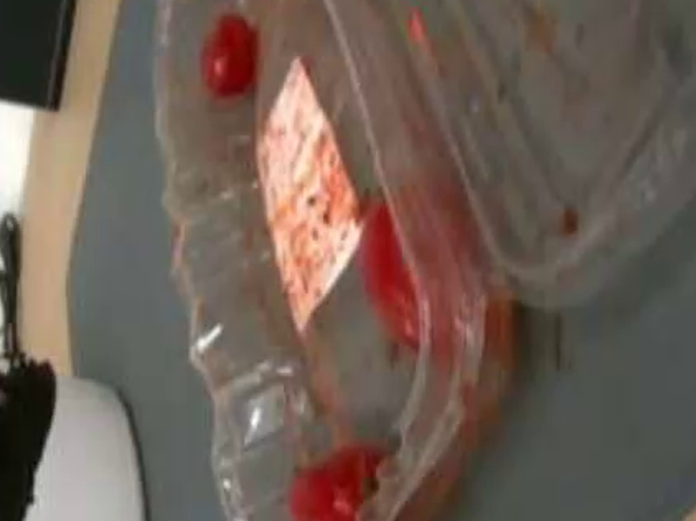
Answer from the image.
Prompt: What is the depth separation between the point at (203, 106) and the point at (132, 243), the farther of the two in metres?
Response: 0.157 metres

Prompt: What is the depth separation between the point at (583, 126) and the point at (99, 142), the farther of the two in metres?
Response: 0.374 metres

Prompt: So how far away from us is the point at (320, 55) in this picture in metres?
Response: 0.231 metres

Prompt: Need depth of the point at (319, 320) from the camera. Report lengths in metres.
Response: 0.216 metres

